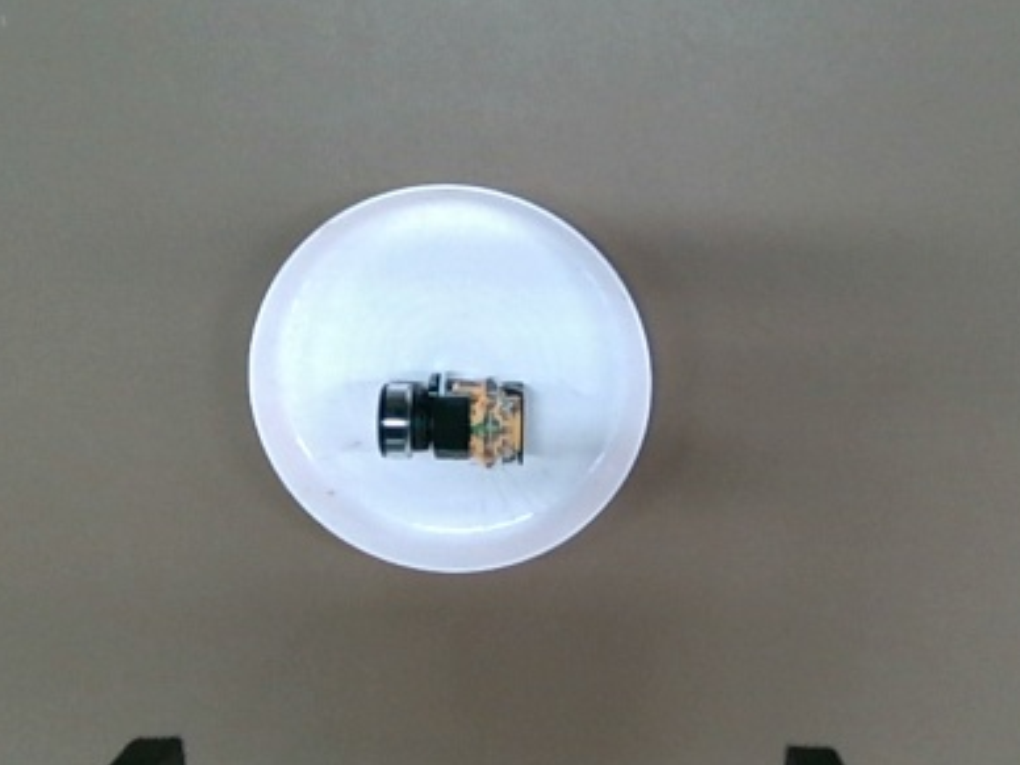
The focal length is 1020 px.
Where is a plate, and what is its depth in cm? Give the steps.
Pixel: (463, 279)
Edge pixels: (251, 378), (650, 378)
Span in the image = 650 - 251 = 399 px
True span ~ 18.4 cm
Distance = focal length * true span / span in the image = 1020 * 18.4 / 399 = 47.0 cm
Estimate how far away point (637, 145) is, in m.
0.456
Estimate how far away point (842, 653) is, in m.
0.525
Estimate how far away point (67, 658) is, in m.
0.526
